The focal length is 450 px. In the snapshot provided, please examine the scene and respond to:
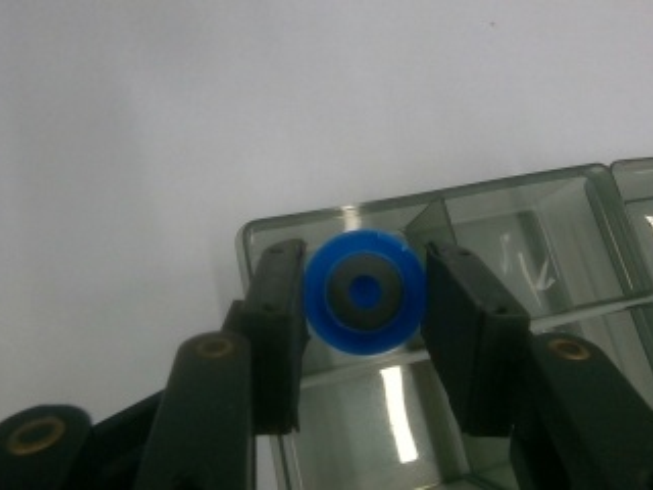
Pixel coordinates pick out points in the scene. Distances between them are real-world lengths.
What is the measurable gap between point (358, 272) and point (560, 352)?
3.7cm

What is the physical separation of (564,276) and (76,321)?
7.48 inches

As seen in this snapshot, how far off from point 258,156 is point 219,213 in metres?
0.029

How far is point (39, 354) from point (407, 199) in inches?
5.34

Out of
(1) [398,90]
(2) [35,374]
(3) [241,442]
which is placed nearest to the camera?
(3) [241,442]

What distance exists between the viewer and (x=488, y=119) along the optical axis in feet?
0.670

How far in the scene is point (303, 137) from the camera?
188 mm

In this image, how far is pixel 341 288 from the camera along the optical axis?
8.7 cm

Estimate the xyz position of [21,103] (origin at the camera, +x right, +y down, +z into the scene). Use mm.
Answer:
(-121, -56, 174)

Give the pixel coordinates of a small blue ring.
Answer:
(362,292)

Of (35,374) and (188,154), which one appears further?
(188,154)

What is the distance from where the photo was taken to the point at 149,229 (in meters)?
0.168

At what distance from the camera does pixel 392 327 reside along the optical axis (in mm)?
87

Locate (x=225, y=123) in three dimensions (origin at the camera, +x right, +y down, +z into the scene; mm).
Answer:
(-42, -51, 184)

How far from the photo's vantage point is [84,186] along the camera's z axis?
0.168 m

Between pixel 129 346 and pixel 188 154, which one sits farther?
pixel 188 154

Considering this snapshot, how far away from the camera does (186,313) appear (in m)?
0.162

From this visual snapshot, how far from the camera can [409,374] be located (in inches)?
6.61
